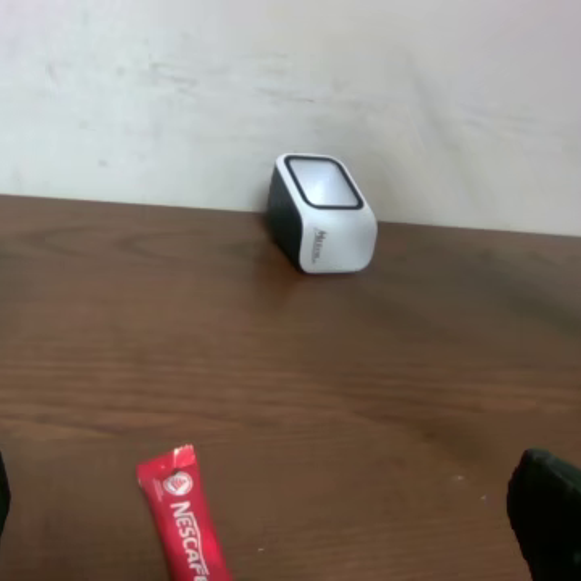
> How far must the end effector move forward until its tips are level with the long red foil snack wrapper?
Roughly 14 centimeters ahead of the tips.
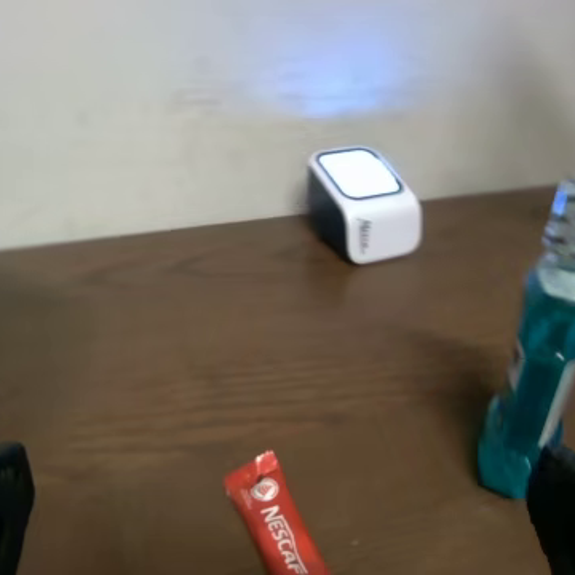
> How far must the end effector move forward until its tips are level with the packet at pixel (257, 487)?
Roughly 14 centimeters ahead of the tips.
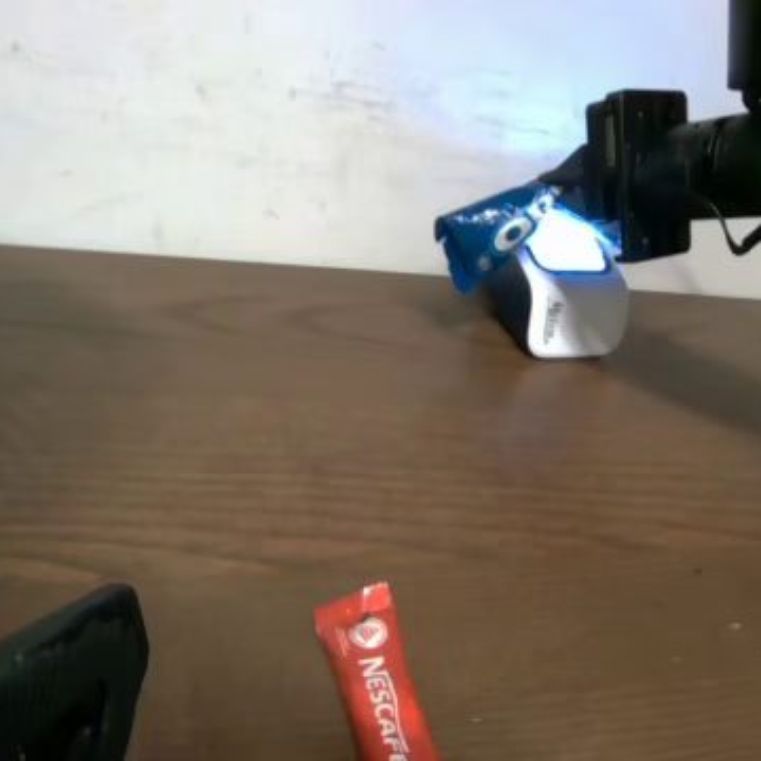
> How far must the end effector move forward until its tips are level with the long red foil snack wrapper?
Roughly 14 centimeters ahead of the tips.
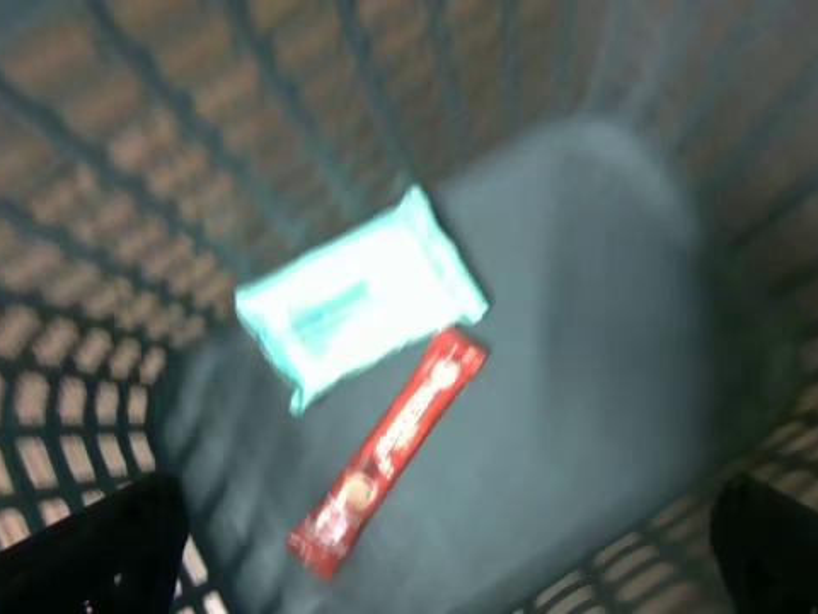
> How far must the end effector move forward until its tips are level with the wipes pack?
Roughly 22 centimeters ahead of the tips.
